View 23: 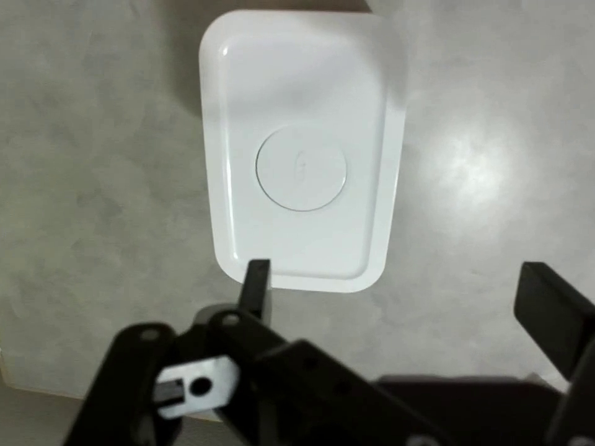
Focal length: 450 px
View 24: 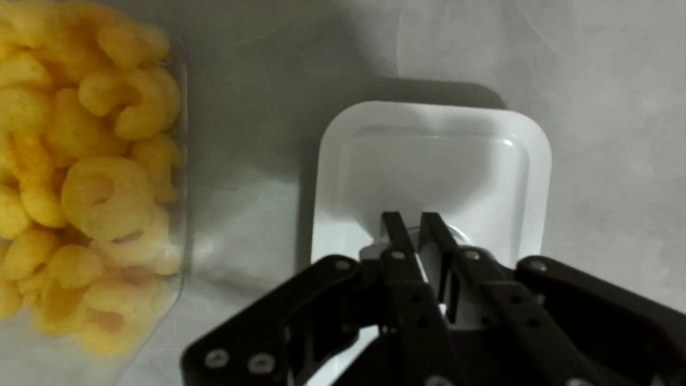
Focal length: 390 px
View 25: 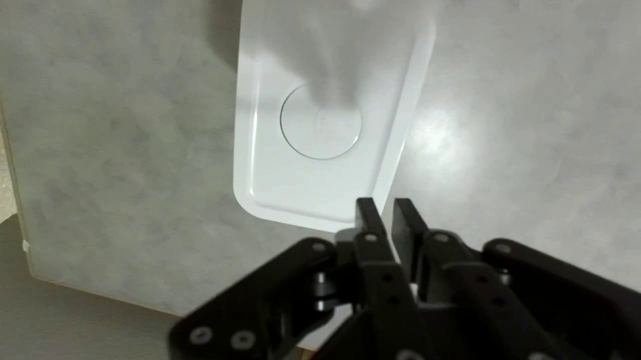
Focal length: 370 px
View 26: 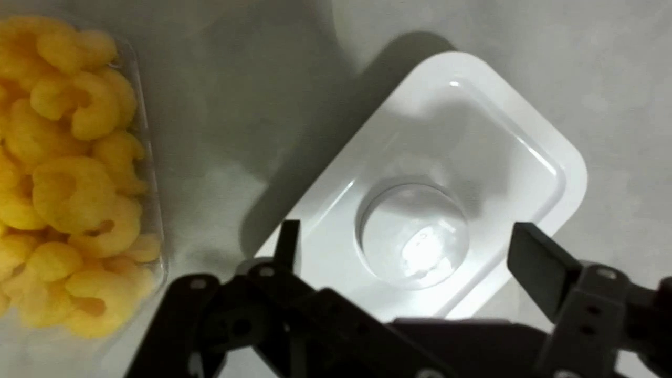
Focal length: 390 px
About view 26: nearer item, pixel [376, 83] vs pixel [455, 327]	Pixel [455, 327]
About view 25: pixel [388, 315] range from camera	3.3 inches
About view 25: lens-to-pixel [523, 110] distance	14.5 inches
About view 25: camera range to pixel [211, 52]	14.8 inches
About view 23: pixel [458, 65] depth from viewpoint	14.5 inches
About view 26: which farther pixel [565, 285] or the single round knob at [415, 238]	The single round knob at [415, 238]
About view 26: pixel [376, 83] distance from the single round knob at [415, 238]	3.4 inches
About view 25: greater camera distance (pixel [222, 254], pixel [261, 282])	Pixel [222, 254]
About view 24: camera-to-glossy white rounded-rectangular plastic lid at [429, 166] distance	8.2 inches
